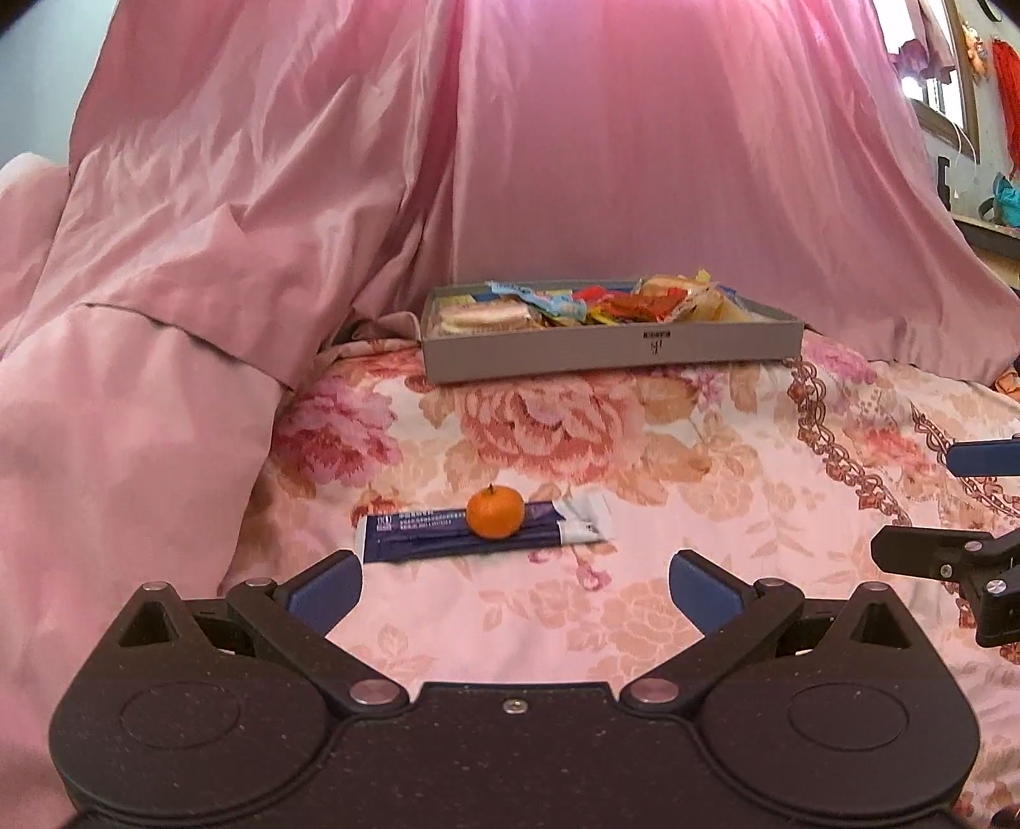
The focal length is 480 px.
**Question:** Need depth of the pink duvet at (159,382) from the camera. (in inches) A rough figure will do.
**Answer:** 9

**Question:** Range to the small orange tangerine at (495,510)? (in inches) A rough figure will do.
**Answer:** 11

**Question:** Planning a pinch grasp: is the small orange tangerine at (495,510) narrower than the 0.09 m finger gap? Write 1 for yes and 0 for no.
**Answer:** 1

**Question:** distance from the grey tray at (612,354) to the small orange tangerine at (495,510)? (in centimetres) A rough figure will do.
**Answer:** 16

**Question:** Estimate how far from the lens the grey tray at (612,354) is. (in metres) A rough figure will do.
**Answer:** 0.37

